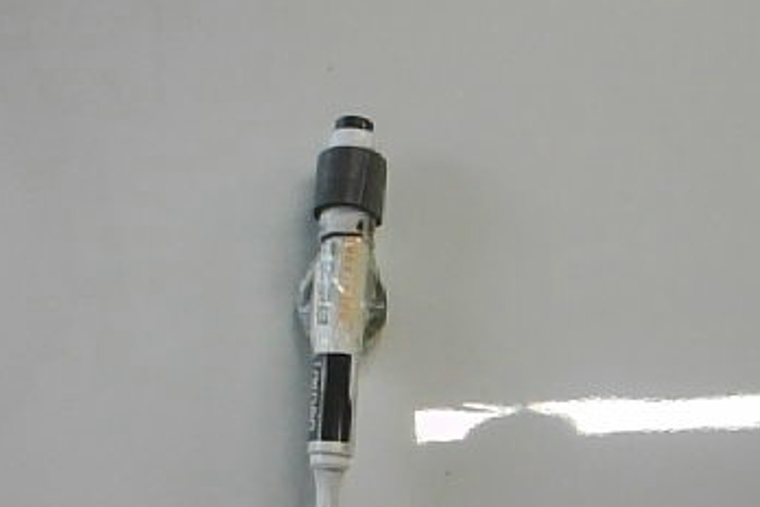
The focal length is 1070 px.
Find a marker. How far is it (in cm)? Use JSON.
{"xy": [339, 293], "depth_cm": 34.3}
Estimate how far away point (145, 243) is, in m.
0.370
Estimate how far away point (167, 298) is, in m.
0.367
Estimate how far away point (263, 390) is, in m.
0.364
